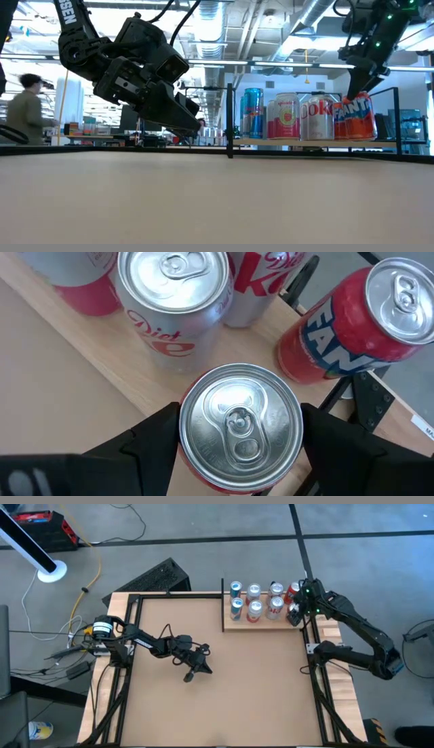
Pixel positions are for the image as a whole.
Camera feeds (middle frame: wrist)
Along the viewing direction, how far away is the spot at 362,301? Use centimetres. approximately 12.0 cm
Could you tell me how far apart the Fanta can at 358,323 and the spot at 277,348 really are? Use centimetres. approximately 9.8 cm
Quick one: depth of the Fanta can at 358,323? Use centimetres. approximately 12.1 cm
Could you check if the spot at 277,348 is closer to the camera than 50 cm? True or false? true
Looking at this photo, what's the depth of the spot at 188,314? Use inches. approximately 3.9 in
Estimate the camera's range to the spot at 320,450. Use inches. approximately 3.4 in
